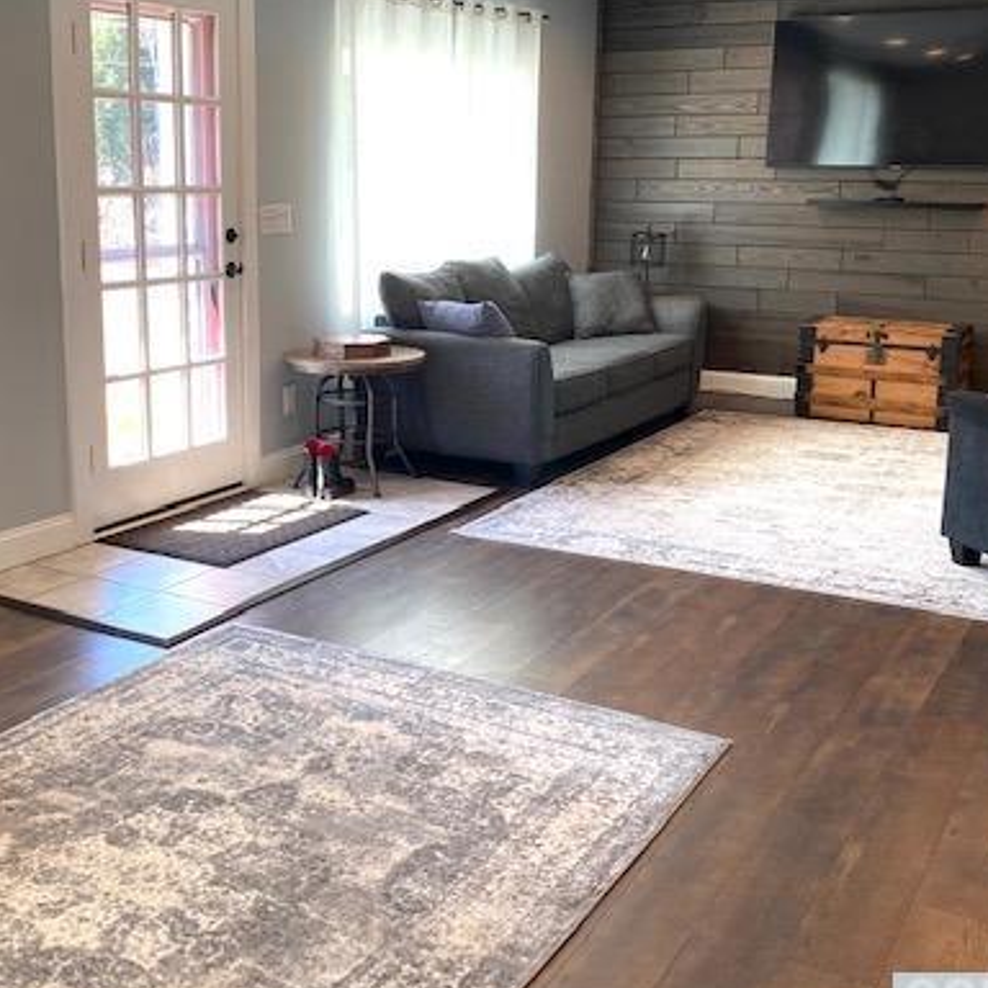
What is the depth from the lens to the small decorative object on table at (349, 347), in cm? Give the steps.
Edge pixels: (315, 349), (392, 343)
Physical size across the line of sight: about 31.8 cm
Size in pixels = sqrt((392 - 315)^2 + (349 - 343)^2) = 77 px
Focal length: about 1330 px
Distance from the camera = focal length * physical size / size in pixels = 1330 * 31.8 / 77 = 549.3 cm
